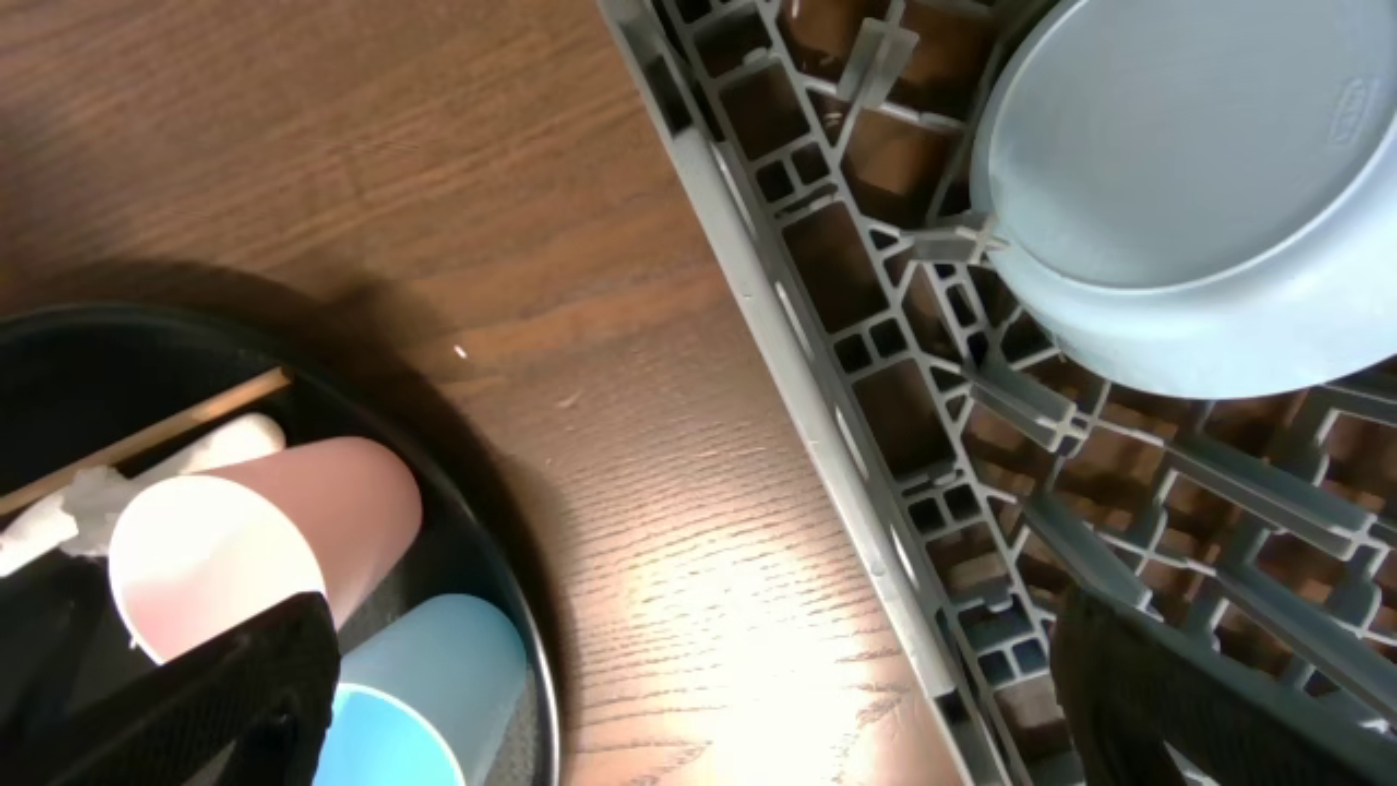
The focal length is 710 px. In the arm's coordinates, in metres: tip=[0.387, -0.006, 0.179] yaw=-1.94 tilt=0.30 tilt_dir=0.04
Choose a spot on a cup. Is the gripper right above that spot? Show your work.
Cup: at (293, 522)
Spot straight below the gripper: (753, 404)
Offset right in the picture ~ -0.136 m
Offset up in the picture ~ -0.026 m
Picture right, in the arm's axes = (cos(yaw), sin(yaw)) = (cos(-1.94), sin(-1.94)) = (-0.361, -0.933)
Picture up, in the arm's axes = (-sin(yaw), cos(yaw)) = (0.933, -0.361)
Move = offset right * picture right + offset up * picture up = -0.136 * (-0.361, -0.933) + (-0.026) * (0.933, -0.361) = (0.025, 0.136) m
New position = tip + move = (0.387, -0.006) + (0.025, 0.136) = (0.412, 0.130) m
Length of the move = sqrt(0.025**2 + 0.136**2) = 0.138 m
Lined up (within 0.02 m)? 0.138 >= 0.02, so no
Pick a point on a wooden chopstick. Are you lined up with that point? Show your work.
Wooden chopstick: at (273, 380)
Spot straight below the gripper: (753, 404)
Offset right in the picture ~ -0.197 m
Offset up in the picture ~ 0.006 m
Picture right, in the arm's axes = (cos(yaw), sin(yaw)) = (cos(-1.94), sin(-1.94)) = (-0.361, -0.933)
Picture up, in the arm's axes = (-sin(yaw), cos(yaw)) = (0.933, -0.361)
Move = offset right * picture right + offset up * picture up = -0.197 * (-0.361, -0.933) + 0.006 * (0.933, -0.361) = (0.077, 0.182) m
New position = tip + move = (0.387, -0.006) + (0.077, 0.182) = (0.464, 0.176) m
Length of the move = sqrt(0.077**2 + 0.182**2) = 0.198 m
Lined up (within 0.02 m)? 0.198 >= 0.02, so no
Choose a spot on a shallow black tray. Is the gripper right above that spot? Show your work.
Shallow black tray: at (110, 367)
Spot straight below the gripper: (753, 404)
Offset right in the picture ~ -0.280 m
Offset up in the picture ~ 0.009 m
Picture right, in the arm's axes = (cos(yaw), sin(yaw)) = (cos(-1.94), sin(-1.94)) = (-0.361, -0.933)
Picture up, in the arm's axes = (-sin(yaw), cos(yaw)) = (0.933, -0.361)
Move = offset right * picture right + offset up * picture up = -0.280 * (-0.361, -0.933) + 0.009 * (0.933, -0.361) = (0.109, 0.258) m
New position = tip + move = (0.387, -0.006) + (0.109, 0.258) = (0.496, 0.252) m
Length of the move = sqrt(0.109**2 + 0.258**2) = 0.280 m
Lined up (within 0.02 m)? 0.280 >= 0.02, so no
